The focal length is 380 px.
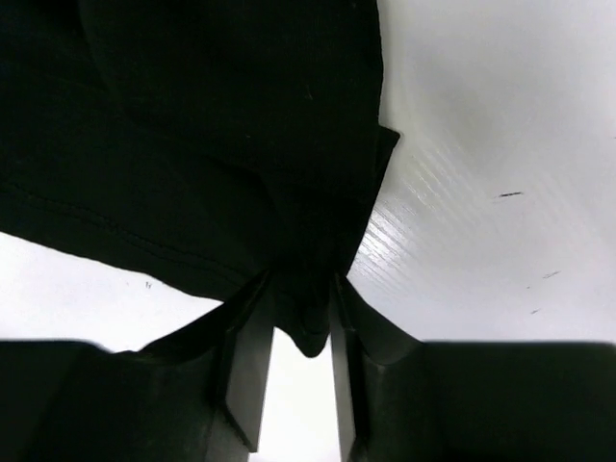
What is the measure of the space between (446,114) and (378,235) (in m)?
0.053

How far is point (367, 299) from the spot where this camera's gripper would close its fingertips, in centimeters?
4.1

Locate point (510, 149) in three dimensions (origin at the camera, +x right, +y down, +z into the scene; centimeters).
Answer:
(6.4, -2.6, 12.4)

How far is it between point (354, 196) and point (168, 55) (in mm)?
74

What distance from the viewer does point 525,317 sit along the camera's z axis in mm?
172

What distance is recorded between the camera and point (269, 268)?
6.25 inches

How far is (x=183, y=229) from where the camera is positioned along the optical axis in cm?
15.5

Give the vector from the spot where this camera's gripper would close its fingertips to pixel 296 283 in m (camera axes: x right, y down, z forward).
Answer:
(-0.003, 0.004, 0.013)

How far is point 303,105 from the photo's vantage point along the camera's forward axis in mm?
119

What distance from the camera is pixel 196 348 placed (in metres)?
0.074

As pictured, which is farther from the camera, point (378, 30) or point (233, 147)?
point (233, 147)

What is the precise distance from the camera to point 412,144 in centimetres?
12.6

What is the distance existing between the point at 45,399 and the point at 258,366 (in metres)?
0.080

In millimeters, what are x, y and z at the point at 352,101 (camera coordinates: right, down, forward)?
(11, -39, 115)

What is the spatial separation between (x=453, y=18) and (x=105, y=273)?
17.7cm

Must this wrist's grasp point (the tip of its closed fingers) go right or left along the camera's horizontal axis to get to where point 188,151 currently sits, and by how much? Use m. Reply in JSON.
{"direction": "left", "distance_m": 0.039}

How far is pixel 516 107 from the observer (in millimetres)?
116

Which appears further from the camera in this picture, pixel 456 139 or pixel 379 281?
pixel 379 281

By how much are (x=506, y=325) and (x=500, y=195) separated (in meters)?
0.075

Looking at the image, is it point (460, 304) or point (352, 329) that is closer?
point (352, 329)

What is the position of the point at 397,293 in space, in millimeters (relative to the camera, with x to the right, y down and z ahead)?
(36, 29, 170)

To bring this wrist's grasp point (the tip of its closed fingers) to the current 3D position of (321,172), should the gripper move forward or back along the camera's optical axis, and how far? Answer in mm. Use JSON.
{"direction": "back", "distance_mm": 22}

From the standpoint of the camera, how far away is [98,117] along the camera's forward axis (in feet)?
0.421

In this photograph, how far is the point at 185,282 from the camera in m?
0.174

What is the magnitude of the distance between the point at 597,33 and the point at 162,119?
0.423 ft

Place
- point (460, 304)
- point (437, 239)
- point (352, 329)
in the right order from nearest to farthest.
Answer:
point (352, 329) < point (437, 239) < point (460, 304)

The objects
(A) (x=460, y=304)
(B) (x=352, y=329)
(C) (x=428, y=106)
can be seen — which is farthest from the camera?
(A) (x=460, y=304)
